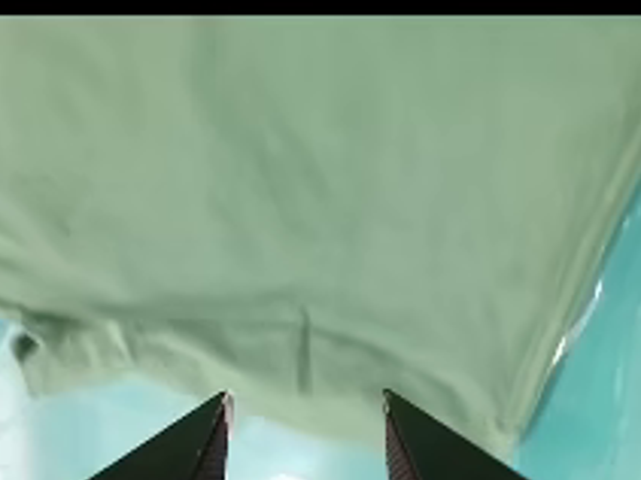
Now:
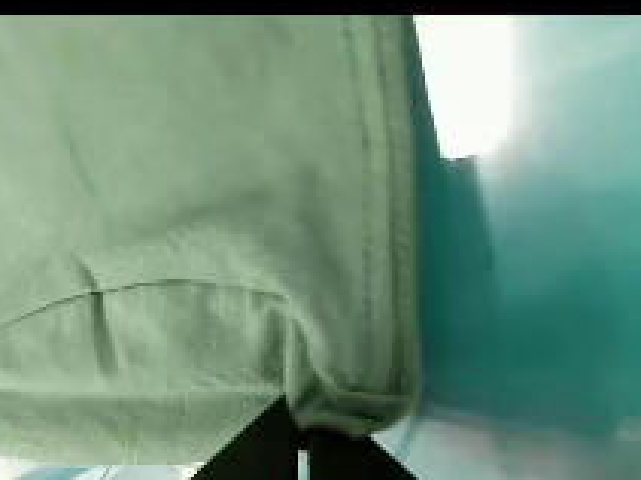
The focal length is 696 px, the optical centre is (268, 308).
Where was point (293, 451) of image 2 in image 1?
on the gripper
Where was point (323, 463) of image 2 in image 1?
on the gripper
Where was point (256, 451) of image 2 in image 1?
on the gripper
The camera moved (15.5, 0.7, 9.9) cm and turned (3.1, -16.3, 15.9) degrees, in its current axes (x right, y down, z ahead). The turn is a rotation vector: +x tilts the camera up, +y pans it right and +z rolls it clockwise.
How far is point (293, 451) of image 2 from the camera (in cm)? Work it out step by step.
In image 1: it moves with the camera, so can't triangulate
Depth ≈ 13.2 cm
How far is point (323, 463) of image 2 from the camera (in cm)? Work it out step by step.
In image 1: it moves with the camera, so can't triangulate
Depth ≈ 13.2 cm
